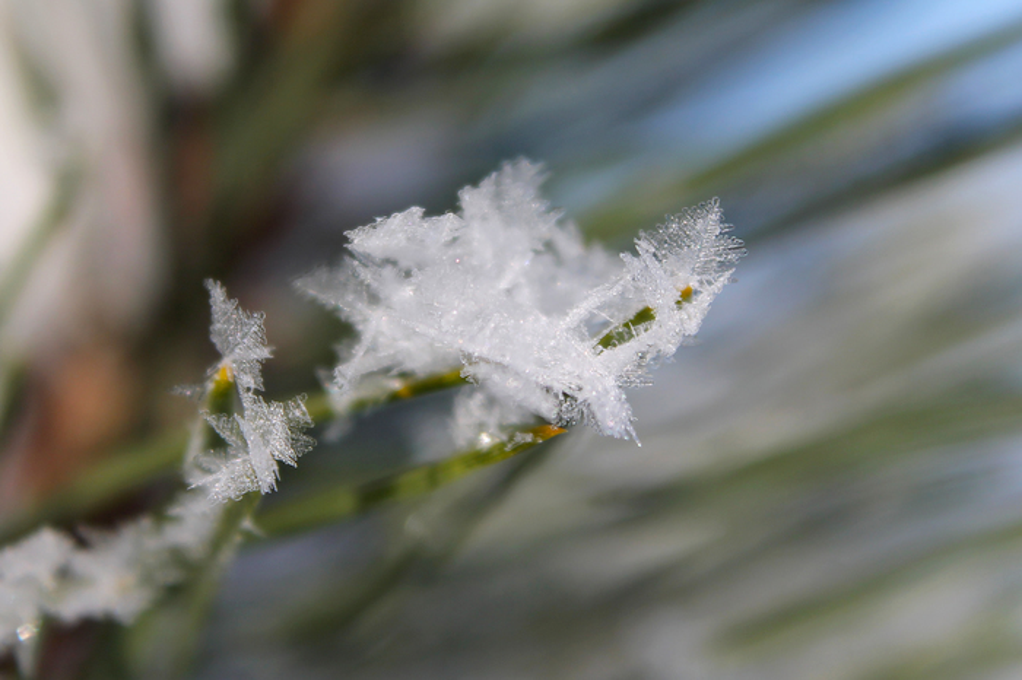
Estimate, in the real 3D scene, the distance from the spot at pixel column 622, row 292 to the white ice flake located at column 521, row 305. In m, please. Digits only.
0.004
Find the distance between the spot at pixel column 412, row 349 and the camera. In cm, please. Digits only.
3.4
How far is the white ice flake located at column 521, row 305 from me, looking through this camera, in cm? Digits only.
3.1
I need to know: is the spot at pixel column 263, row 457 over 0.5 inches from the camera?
Yes
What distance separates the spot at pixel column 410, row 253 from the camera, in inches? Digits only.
1.3
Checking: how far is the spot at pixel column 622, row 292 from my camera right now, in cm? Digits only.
3.2
